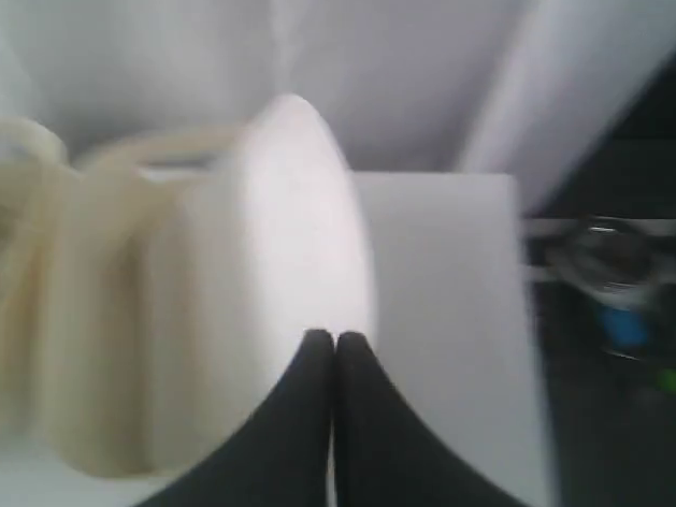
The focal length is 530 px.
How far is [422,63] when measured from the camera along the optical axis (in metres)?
0.576

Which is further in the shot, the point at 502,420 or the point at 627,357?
the point at 627,357

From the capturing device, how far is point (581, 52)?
538mm

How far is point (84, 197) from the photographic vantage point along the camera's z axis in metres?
0.379

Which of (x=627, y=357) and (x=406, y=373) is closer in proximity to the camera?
(x=406, y=373)

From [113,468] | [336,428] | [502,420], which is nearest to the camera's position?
[336,428]

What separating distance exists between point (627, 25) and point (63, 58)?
0.548 meters

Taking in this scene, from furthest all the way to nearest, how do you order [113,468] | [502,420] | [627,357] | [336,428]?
[627,357], [502,420], [113,468], [336,428]

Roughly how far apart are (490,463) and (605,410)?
72.8cm

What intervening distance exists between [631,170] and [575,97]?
92.9cm

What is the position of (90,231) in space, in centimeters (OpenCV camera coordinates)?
(-17.8, -1.6, 38.4)

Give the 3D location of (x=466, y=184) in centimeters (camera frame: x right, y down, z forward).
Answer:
(14.7, -7.9, 60.1)

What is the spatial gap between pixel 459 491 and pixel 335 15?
0.513 metres

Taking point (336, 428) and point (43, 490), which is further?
point (43, 490)

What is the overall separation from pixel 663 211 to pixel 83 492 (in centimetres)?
138.4

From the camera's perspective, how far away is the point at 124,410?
37.2 cm

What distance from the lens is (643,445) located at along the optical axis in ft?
3.366

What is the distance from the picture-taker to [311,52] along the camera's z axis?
54.1 cm

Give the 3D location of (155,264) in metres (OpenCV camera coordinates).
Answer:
(-0.152, 0.009, 0.443)

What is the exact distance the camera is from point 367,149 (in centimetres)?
69.2

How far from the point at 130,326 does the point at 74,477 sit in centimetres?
13.2

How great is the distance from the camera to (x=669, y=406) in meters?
1.061

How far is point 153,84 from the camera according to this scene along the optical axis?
546mm
